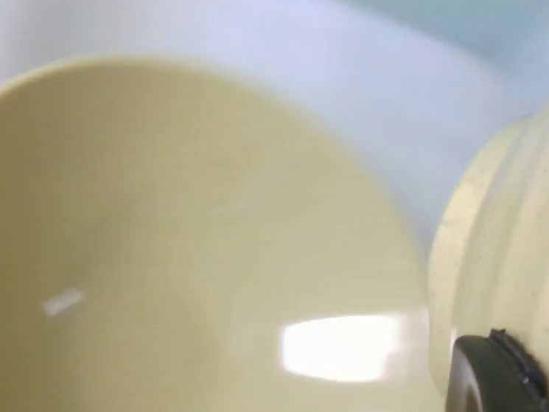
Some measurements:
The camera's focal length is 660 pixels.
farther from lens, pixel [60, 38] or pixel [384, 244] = pixel [60, 38]
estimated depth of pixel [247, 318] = 31 centimeters
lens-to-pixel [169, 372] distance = 30 centimeters
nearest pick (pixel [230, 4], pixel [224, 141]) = pixel [224, 141]
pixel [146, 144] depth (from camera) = 27 centimeters
